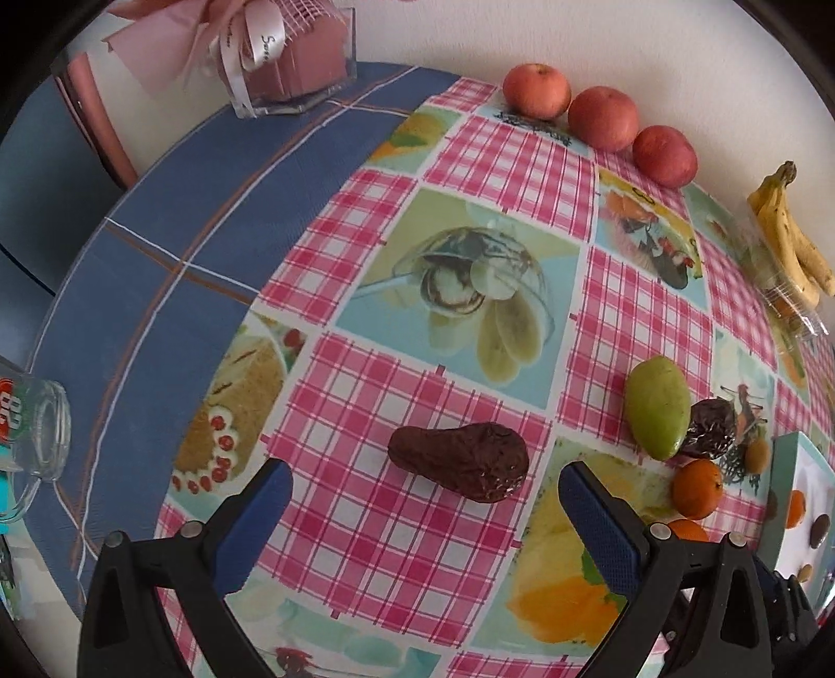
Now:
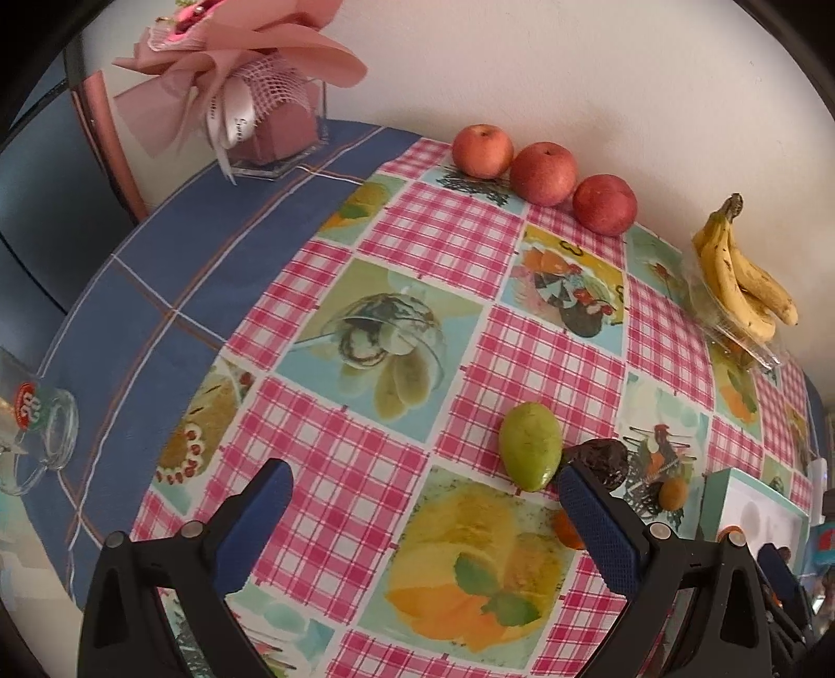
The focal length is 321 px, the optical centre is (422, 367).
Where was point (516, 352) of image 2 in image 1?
[621, 300]
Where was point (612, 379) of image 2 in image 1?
[704, 335]
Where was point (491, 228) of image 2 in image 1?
[566, 166]
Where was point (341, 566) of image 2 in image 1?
[451, 579]
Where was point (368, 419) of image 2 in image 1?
[474, 383]
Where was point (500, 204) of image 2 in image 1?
[566, 144]
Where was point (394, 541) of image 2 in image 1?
[517, 538]
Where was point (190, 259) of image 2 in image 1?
[202, 204]
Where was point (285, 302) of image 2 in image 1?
[337, 238]
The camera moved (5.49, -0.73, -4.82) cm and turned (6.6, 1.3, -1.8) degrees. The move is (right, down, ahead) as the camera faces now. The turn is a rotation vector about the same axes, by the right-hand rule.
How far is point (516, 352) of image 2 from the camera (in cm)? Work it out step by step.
Same point in image 1: (621, 300)
Lens distortion: too large to triangulate
Depth ≈ 22.8 cm
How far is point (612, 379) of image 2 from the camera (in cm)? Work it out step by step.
Same point in image 1: (704, 335)
Lens distortion: too large to triangulate
Depth ≈ 22.4 cm
